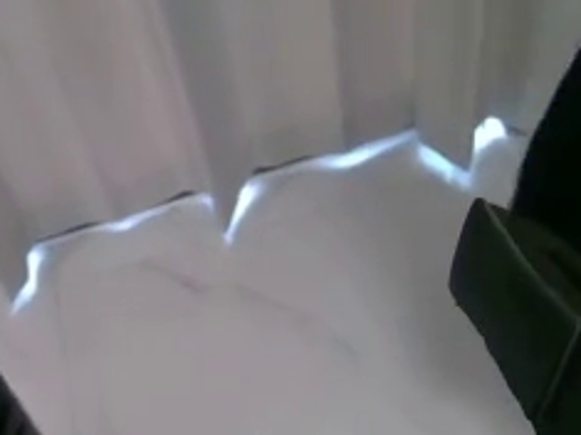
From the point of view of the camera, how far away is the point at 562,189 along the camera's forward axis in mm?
670

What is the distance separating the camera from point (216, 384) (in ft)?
4.02

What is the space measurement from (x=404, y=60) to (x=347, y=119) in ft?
0.44

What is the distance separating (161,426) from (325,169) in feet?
1.75

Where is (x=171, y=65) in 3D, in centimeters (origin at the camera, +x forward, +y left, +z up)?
(113.4, 16.6, 21.2)

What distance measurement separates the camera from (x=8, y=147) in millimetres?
1179

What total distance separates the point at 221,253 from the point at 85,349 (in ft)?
0.92

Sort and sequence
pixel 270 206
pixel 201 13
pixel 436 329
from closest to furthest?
pixel 201 13 → pixel 436 329 → pixel 270 206

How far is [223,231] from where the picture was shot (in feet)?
4.60

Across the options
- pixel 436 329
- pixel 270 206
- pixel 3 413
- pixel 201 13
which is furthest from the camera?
pixel 270 206

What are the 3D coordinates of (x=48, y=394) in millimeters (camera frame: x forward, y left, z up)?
(1228, 379, -282)

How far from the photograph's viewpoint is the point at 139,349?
1.27 metres

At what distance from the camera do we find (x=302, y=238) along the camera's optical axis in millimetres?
1377

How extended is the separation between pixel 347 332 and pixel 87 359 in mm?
405

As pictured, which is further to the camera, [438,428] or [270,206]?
[270,206]

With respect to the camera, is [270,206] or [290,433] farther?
[270,206]

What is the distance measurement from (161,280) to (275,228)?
0.688 ft

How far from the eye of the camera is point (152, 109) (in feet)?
4.01

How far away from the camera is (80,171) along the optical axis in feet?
4.22

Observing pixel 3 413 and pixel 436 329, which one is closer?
pixel 3 413

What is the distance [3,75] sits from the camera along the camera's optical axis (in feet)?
3.50

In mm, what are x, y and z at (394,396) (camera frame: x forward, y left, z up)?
(1198, -139, -254)

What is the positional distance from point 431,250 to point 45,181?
617 mm
